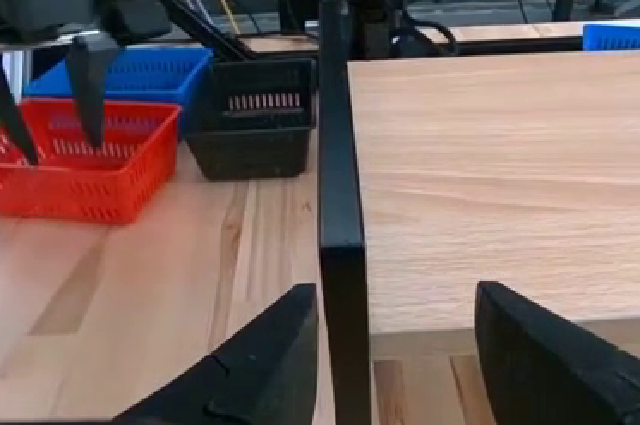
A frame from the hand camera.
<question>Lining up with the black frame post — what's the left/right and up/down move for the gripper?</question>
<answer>Slide 0.013m left and 0.002m up.</answer>
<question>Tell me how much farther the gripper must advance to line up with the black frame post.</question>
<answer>Still 0.025m.</answer>
